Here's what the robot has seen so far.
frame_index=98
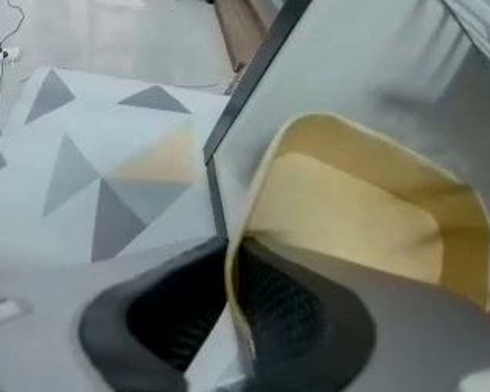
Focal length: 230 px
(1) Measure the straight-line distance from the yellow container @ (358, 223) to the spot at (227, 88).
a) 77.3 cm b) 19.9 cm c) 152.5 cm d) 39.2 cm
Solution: c) 152.5 cm
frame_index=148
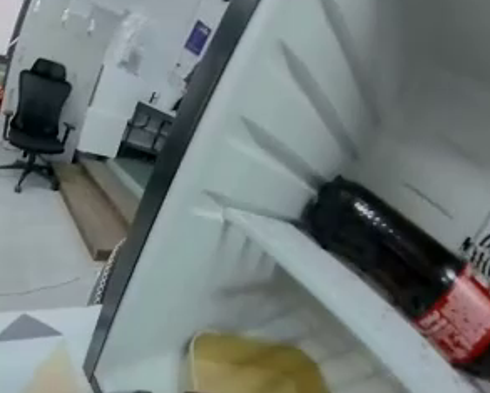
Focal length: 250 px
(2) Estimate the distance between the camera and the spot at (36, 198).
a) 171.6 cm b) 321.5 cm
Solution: a) 171.6 cm
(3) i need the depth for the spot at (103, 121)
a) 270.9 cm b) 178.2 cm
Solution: a) 270.9 cm
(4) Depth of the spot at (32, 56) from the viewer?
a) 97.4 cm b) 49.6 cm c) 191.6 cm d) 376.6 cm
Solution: c) 191.6 cm
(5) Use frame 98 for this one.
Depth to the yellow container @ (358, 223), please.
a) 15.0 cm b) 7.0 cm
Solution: a) 15.0 cm
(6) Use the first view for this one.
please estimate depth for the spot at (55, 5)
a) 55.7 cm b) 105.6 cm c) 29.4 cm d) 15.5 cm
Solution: b) 105.6 cm
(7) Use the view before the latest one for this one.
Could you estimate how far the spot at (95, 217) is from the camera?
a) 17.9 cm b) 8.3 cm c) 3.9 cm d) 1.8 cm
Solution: a) 17.9 cm
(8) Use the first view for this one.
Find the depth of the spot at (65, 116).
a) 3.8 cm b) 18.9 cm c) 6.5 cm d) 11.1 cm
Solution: b) 18.9 cm
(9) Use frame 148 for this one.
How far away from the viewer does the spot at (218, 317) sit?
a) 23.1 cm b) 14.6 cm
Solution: a) 23.1 cm
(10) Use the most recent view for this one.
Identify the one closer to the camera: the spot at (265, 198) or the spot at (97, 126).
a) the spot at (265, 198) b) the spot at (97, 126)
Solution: a) the spot at (265, 198)
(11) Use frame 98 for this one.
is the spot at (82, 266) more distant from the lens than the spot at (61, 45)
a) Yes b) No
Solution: b) No
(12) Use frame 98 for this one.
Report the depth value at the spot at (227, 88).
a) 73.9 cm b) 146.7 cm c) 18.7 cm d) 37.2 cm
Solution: b) 146.7 cm
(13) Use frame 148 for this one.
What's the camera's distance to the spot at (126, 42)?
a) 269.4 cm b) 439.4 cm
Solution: a) 269.4 cm
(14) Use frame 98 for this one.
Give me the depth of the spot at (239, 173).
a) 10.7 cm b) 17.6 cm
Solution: b) 17.6 cm
